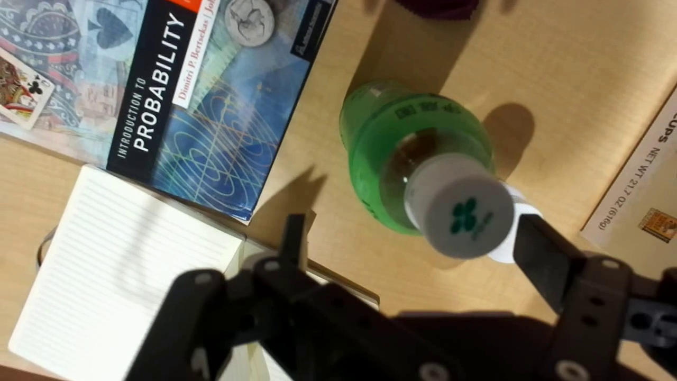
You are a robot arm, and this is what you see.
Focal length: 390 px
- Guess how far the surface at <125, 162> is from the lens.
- The surface at <125, 162> has a depth from the camera of 11 in.
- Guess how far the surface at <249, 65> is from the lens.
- The surface at <249, 65> has a depth from the camera of 11 in.
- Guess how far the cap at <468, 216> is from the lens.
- The cap at <468, 216> has a depth from the camera of 5 in.
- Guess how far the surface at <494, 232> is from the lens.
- The surface at <494, 232> has a depth from the camera of 5 in.
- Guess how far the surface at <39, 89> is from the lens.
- The surface at <39, 89> has a depth from the camera of 11 in.
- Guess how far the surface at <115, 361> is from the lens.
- The surface at <115, 361> has a depth from the camera of 14 in.
